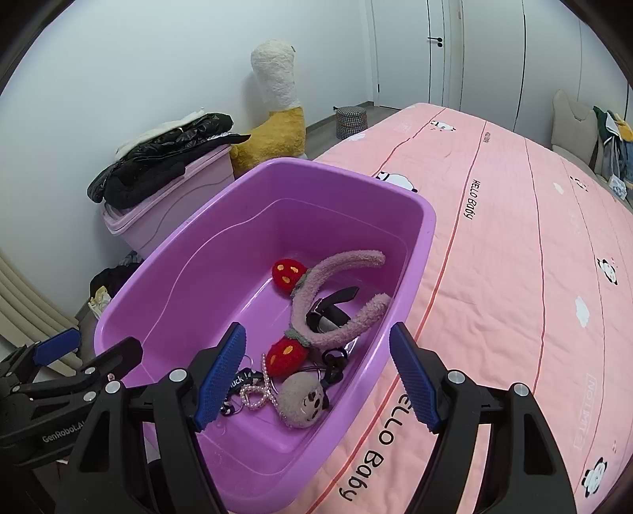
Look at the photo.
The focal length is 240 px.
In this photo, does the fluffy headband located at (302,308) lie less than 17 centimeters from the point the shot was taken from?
no
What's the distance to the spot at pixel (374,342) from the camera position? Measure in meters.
0.168 meters
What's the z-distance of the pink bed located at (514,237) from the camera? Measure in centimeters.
43.5 centimeters
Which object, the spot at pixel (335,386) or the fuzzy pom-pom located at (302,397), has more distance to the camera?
the spot at pixel (335,386)
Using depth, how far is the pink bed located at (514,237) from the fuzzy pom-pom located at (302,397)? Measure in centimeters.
56.4 centimeters
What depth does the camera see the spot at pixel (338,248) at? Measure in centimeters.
39.1 centimeters
